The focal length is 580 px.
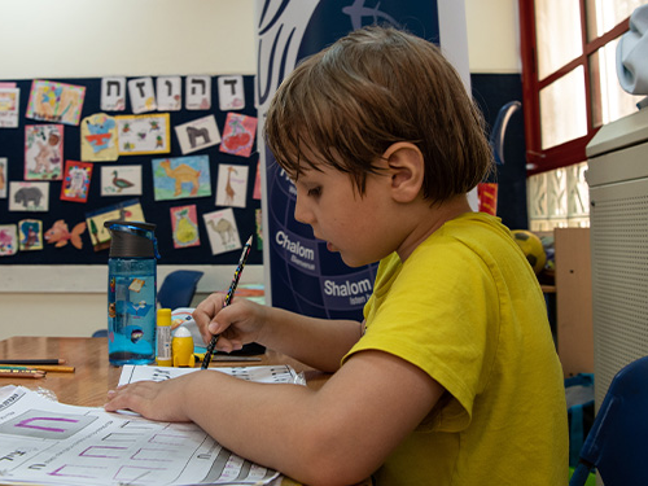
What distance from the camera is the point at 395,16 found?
131 centimetres

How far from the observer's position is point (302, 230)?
1.31 meters

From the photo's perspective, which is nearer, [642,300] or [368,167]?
[368,167]

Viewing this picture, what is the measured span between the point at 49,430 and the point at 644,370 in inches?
26.0

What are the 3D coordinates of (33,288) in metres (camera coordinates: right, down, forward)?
(-1.59, 0.25, 3.08)

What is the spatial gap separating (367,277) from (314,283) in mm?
121

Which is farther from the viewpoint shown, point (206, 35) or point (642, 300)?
point (206, 35)

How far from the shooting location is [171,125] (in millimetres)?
3105

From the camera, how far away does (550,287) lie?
234 cm

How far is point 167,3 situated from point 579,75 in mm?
2154

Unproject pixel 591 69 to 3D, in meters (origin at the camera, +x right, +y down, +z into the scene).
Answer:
(1.19, -0.78, 2.67)

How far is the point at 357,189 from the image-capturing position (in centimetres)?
64

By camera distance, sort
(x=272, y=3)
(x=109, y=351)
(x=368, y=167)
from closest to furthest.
(x=368, y=167) < (x=109, y=351) < (x=272, y=3)

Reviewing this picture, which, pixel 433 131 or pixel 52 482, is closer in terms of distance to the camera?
pixel 52 482

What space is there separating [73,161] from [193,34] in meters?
0.96

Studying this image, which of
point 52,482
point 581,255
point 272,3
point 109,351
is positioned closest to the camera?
point 52,482

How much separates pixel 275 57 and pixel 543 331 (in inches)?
38.9

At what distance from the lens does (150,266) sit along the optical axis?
1.01 m

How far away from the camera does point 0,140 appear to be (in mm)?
3081

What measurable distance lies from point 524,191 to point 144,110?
82.6 inches

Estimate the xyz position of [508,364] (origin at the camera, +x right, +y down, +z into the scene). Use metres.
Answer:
(0.18, 0.12, 0.58)

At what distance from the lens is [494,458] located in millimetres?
588

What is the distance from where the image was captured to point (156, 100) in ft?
10.2
